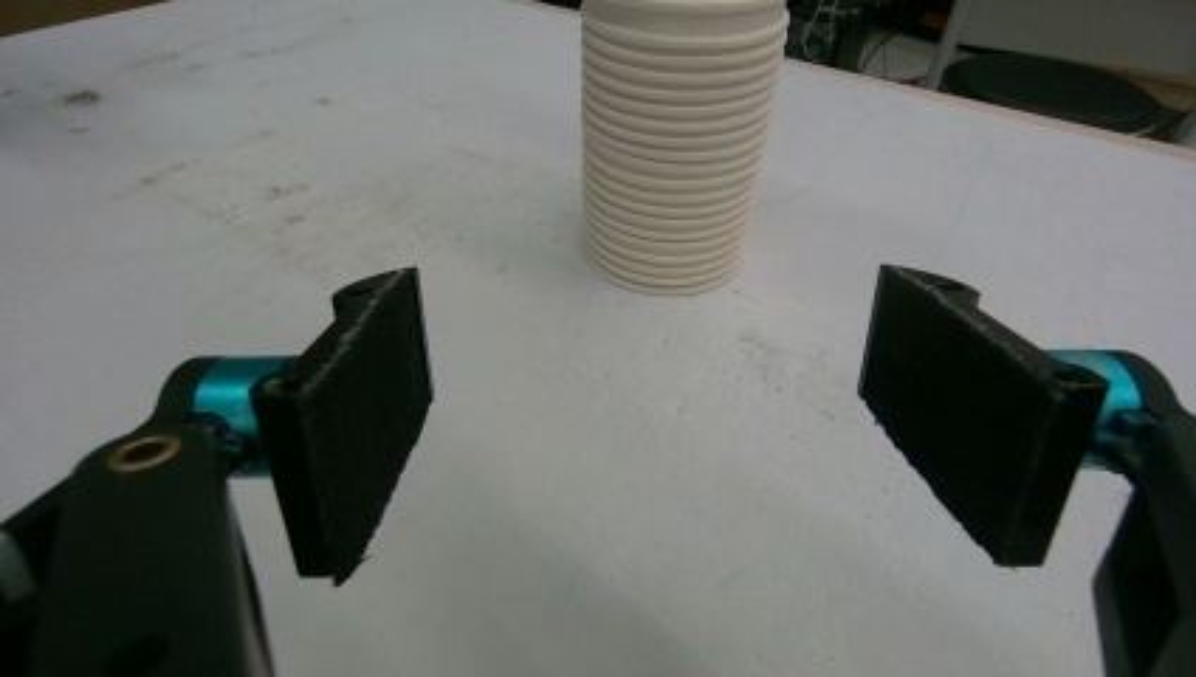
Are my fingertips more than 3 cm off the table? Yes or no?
Yes.

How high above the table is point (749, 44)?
9.6 cm.

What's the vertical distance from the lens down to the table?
15.9 cm.

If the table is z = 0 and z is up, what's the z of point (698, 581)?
0.0 cm.

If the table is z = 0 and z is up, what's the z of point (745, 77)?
8.6 cm.

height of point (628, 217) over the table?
3.4 cm.

